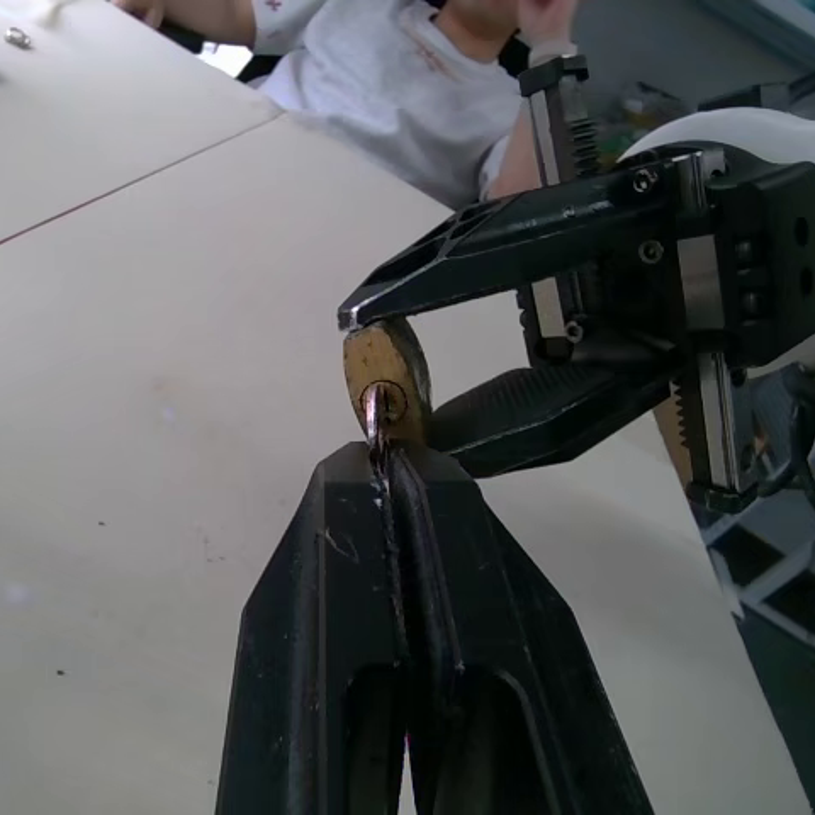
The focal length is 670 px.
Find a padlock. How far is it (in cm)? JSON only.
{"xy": [386, 364], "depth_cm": 10.5}
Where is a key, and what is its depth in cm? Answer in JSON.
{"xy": [376, 425], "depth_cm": 10.1}
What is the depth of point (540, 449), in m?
0.132
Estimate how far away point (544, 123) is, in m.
0.161
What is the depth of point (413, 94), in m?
0.899
